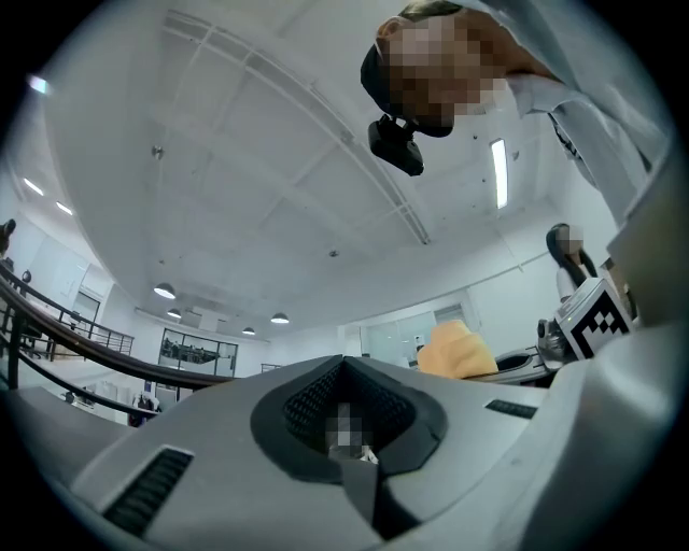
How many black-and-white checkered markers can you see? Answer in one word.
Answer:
One
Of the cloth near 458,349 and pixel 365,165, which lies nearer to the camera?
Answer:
The cloth near 458,349, by the look of it.
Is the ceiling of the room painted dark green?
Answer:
No, the ceiling is white.
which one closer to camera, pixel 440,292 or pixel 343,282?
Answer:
It's pixel 440,292.
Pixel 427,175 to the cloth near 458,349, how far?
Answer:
Roughly 9.3 ft in a straight line.
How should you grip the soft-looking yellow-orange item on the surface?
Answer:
Gently, pinching a raised fold
